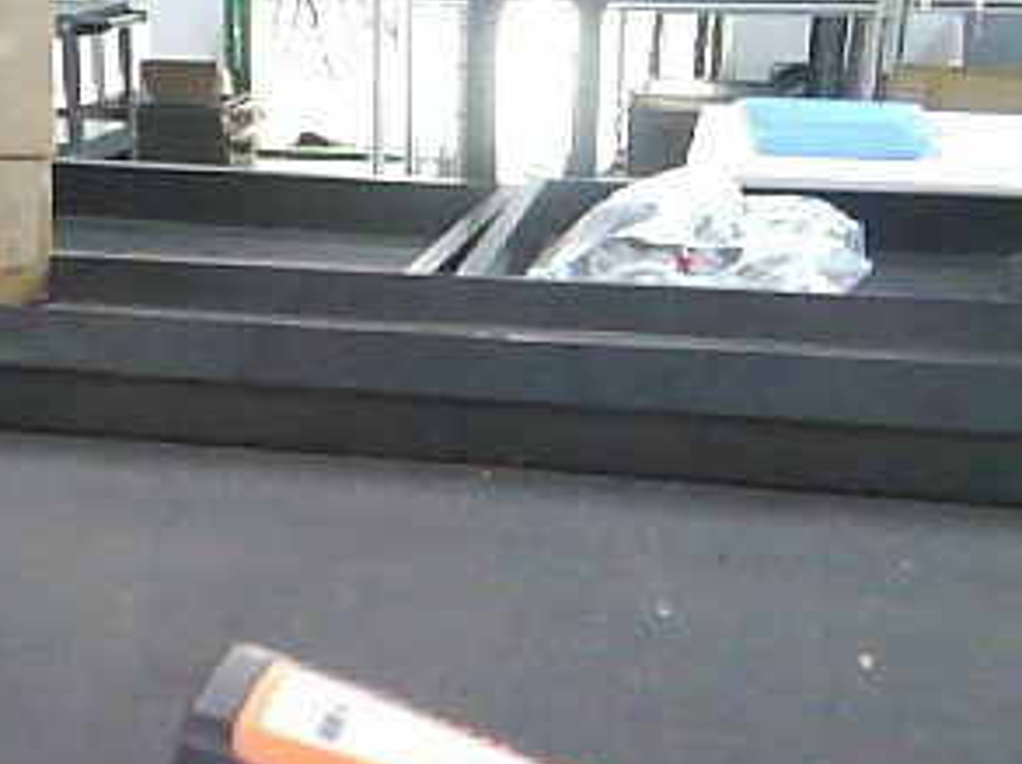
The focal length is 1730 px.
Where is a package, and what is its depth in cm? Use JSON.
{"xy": [685, 225], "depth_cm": 167.0}
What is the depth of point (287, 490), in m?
0.957
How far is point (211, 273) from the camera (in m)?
1.332
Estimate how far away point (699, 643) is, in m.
0.775
